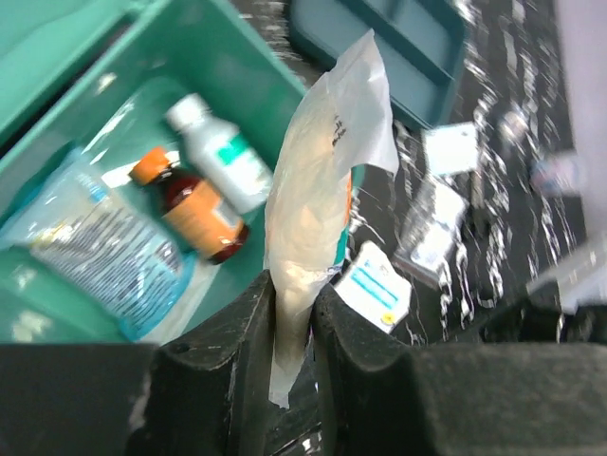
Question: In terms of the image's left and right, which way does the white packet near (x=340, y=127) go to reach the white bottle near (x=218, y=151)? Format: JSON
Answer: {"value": "left"}

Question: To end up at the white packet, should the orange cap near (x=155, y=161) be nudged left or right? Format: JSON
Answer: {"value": "right"}

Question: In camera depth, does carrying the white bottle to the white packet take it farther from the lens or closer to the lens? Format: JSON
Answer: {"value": "closer"}

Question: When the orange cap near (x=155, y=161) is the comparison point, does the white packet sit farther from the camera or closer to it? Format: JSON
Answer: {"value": "closer"}

